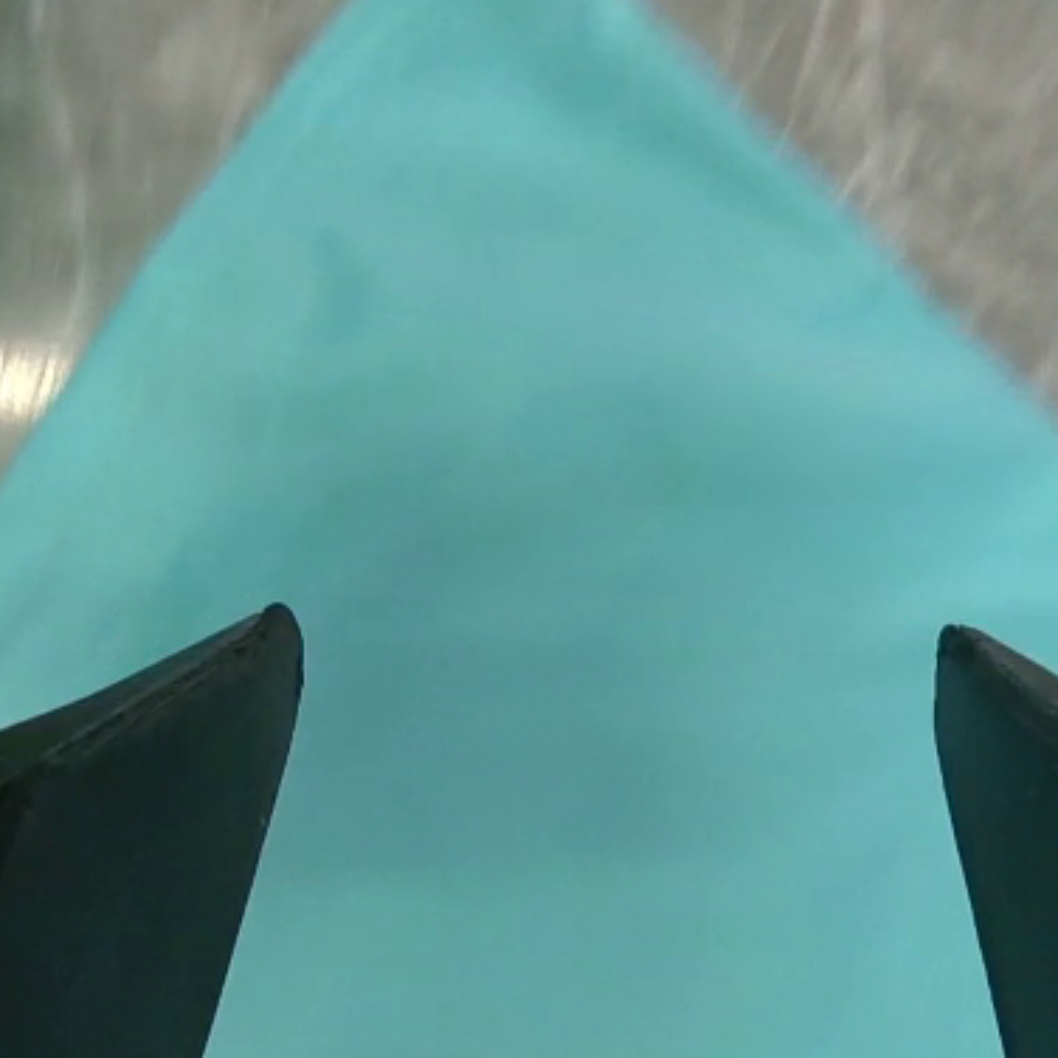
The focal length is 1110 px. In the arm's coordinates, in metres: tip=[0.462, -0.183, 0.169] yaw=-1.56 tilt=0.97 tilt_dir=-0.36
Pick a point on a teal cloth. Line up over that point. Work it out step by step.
Teal cloth: at (507, 372)
Spot straight below the gripper: (363, 579)
Offset right in the picture ≈ 0.037 m
Offset up in the picture ≈ 0.055 m
Picture right, in the arm's axes = (cos(yaw), sin(yaw)) = (cos(-1.56), sin(-1.56)) = (0.011, -1.000)
Picture up, in the arm's axes = (-sin(yaw), cos(yaw)) = (1.000, 0.011)
Move = offset right · picture right + offset up · picture up = 0.037 · (0.011, -1.000) + 0.055 · (1.000, 0.011) = (0.055, -0.036) m
Target = tip + move = (0.462, -0.183) + (0.055, -0.036) = (0.517, -0.219) m
Distance to move = √(0.055² + (-0.036)²) = 0.066 m
Lined up to begin with (within 0.02 m)? 0.066 ≥ 0.02, so no
